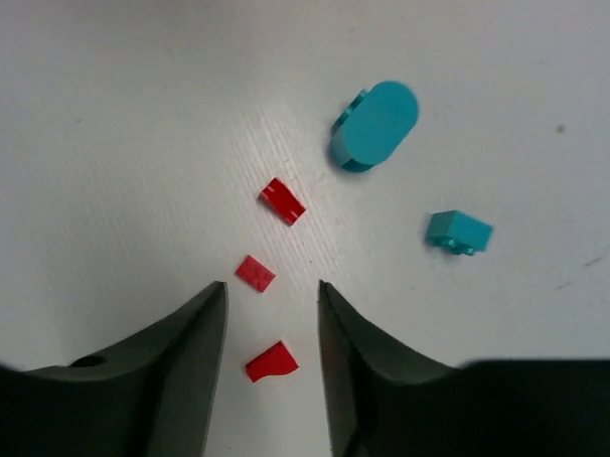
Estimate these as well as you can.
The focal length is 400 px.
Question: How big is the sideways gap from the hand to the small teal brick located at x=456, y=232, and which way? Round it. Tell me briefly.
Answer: 12 cm right, roughly.

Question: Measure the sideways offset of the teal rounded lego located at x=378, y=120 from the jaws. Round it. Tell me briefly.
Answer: It comes to 7 cm right.

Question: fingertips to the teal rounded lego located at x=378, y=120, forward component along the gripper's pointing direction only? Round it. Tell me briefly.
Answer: About 15 cm along the axis.

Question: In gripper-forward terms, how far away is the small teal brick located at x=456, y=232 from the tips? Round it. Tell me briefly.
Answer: Close to 10 cm.

